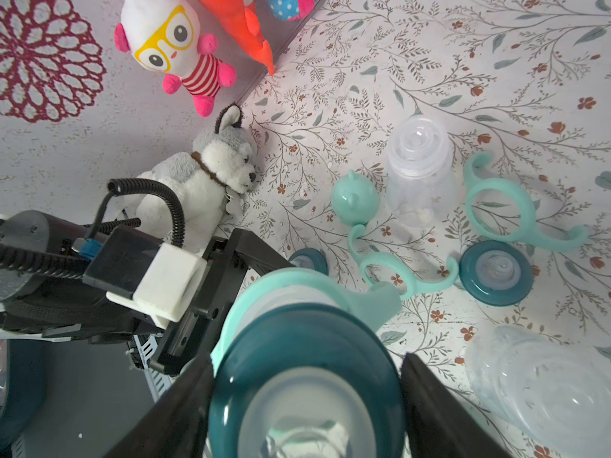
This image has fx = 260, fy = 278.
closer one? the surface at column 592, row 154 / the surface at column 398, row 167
The surface at column 398, row 167
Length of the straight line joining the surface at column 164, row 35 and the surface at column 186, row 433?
~504 mm
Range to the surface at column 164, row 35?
~398 mm
